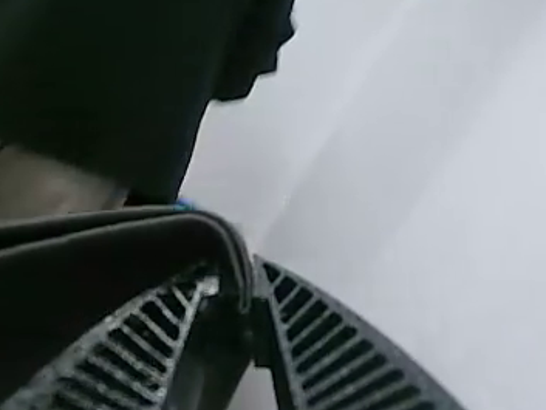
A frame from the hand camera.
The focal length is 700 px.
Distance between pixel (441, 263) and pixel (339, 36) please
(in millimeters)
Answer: 630 millimeters.
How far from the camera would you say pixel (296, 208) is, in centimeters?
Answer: 161.4 centimeters.
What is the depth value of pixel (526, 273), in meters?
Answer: 0.966 meters.
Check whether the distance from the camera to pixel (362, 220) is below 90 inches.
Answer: Yes.
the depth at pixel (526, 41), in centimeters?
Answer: 117.2 centimeters.
